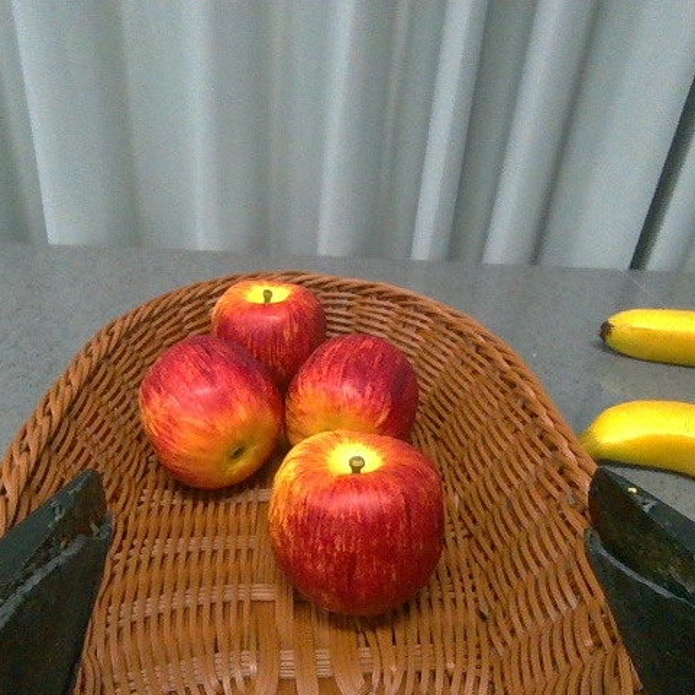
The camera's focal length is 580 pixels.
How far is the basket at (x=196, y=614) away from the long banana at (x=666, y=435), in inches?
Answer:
roughly 10.8 in
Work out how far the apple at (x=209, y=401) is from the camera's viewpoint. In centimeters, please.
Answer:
roughly 26.3 cm
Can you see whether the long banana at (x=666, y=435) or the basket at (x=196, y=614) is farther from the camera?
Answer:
the long banana
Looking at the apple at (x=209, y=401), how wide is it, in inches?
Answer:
roughly 2.9 in
